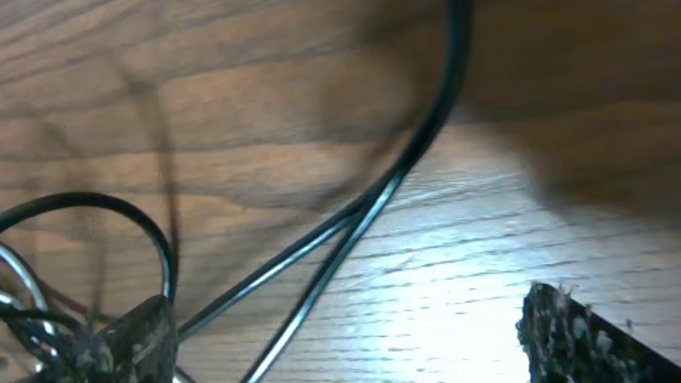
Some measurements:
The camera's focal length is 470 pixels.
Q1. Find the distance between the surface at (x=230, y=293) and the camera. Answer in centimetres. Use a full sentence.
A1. Measured from the camera, the surface at (x=230, y=293) is 16.6 cm away.

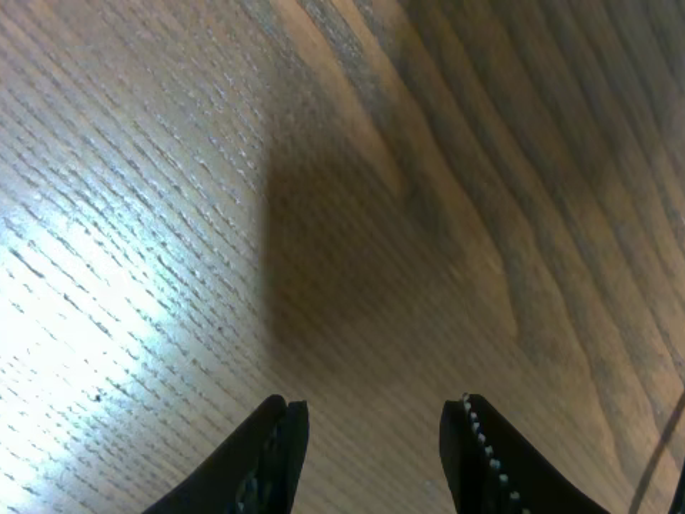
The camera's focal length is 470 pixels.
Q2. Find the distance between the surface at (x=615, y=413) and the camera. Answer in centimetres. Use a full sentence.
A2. Measured from the camera, the surface at (x=615, y=413) is 16.0 cm away.

